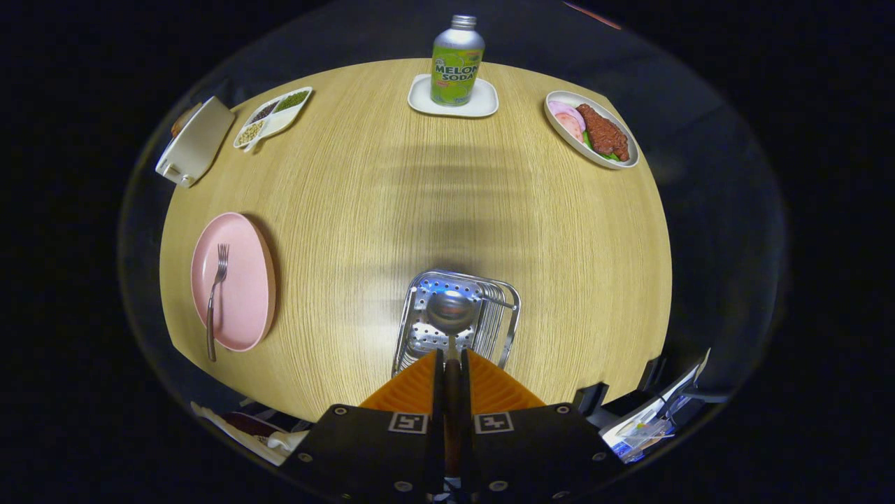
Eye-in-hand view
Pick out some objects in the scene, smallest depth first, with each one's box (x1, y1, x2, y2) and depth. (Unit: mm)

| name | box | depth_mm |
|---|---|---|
| brown meat | [576, 104, 629, 161] | 258 |
| white divided dish | [408, 74, 499, 118] | 265 |

